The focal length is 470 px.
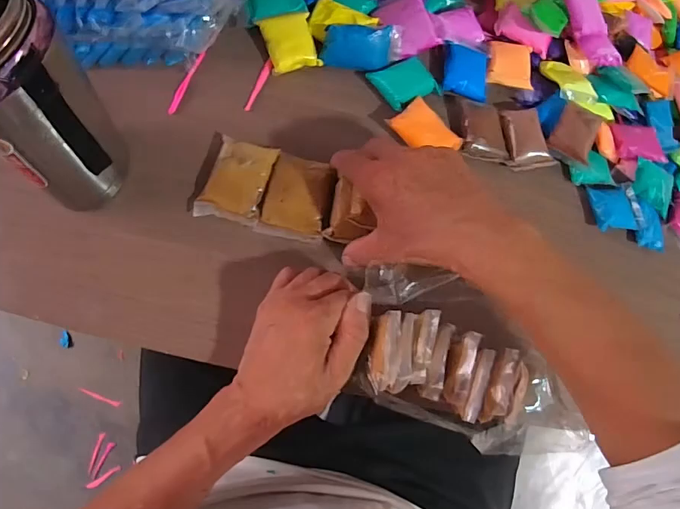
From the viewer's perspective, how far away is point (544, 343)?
256mm

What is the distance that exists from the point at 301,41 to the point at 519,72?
8.77 inches

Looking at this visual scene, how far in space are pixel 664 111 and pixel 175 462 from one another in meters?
0.632

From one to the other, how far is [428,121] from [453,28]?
0.130m

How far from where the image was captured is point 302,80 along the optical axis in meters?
0.420

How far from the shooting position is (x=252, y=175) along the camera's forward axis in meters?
0.378

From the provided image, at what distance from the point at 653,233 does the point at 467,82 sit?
0.268m

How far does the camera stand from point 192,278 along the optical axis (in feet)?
1.180

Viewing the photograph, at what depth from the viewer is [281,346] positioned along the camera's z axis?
1.002ft

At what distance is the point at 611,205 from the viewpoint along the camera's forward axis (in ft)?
1.436

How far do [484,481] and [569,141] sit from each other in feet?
1.228

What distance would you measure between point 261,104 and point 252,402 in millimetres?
260

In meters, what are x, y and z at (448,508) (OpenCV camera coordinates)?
(0.111, 0.252, 0.406)

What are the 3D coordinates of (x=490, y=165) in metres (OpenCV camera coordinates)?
(0.143, -0.088, 0.426)

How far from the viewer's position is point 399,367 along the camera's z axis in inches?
12.05

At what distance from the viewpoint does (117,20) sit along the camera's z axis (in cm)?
34.0

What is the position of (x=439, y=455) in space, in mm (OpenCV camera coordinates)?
(109, 215, 460)

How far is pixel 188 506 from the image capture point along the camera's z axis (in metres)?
0.296
